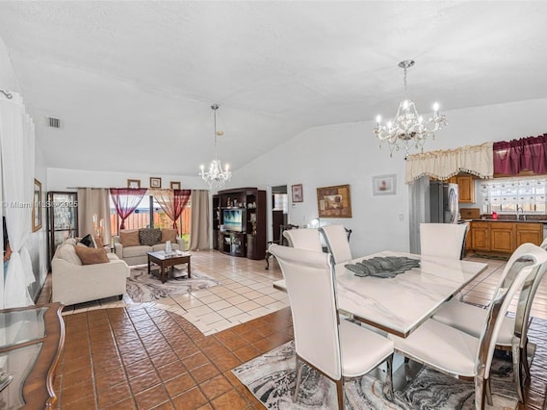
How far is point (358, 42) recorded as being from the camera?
2198mm

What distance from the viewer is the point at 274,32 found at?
80.7 inches

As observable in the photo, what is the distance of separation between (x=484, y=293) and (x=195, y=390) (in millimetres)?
4250

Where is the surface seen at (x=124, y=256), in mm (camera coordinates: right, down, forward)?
(-3355, 1156, 5654)

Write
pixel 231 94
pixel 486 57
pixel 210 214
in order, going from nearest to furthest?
1. pixel 486 57
2. pixel 231 94
3. pixel 210 214

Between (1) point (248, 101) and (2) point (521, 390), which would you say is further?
(1) point (248, 101)

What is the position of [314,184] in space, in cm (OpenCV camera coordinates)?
(89, -46, 576)

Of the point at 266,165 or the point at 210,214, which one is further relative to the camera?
the point at 210,214

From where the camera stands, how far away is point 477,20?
1.89m

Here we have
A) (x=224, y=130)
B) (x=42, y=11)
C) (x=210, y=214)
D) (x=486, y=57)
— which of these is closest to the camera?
(x=42, y=11)

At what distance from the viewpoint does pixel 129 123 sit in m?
4.30

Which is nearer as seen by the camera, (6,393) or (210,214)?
(6,393)

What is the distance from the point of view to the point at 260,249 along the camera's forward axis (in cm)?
653

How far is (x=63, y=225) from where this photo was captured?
5631mm

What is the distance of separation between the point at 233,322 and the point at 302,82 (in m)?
2.94

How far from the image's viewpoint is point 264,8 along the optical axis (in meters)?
1.76

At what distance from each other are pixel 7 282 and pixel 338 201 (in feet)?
15.9

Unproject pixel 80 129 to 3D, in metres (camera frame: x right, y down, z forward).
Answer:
(-3.28, -1.28, 4.23)

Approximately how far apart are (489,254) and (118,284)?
8088 millimetres

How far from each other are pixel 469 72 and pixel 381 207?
2.50 metres

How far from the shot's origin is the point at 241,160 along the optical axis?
277 inches

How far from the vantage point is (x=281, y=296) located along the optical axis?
3.82 metres

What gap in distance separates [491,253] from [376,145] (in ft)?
14.8
